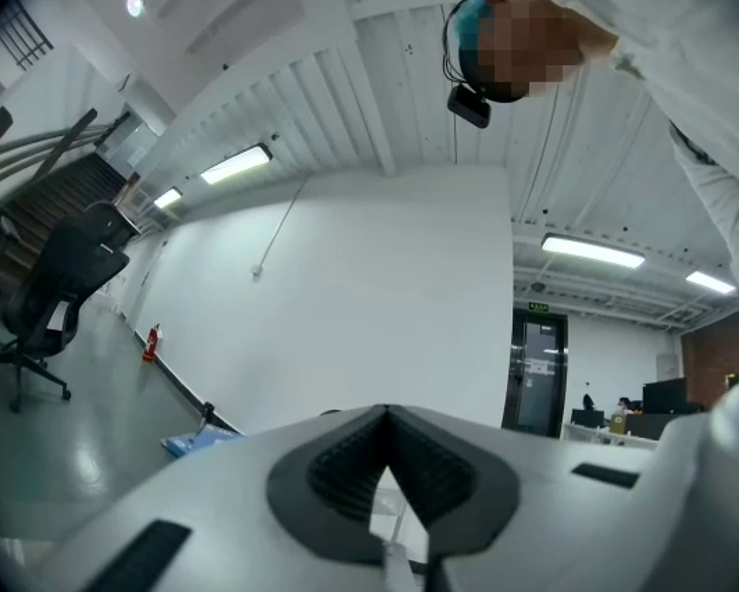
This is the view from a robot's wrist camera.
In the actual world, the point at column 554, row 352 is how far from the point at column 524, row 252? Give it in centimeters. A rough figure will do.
214 cm

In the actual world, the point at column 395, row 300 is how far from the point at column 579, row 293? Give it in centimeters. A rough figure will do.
367 cm

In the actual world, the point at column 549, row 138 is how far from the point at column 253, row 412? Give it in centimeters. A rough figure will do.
286 cm

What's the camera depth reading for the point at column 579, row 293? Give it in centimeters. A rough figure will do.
257 cm

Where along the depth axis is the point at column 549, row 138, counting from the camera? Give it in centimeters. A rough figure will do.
102 cm

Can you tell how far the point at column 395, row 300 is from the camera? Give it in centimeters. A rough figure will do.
120 cm

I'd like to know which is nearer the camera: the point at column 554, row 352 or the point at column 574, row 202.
the point at column 574, row 202

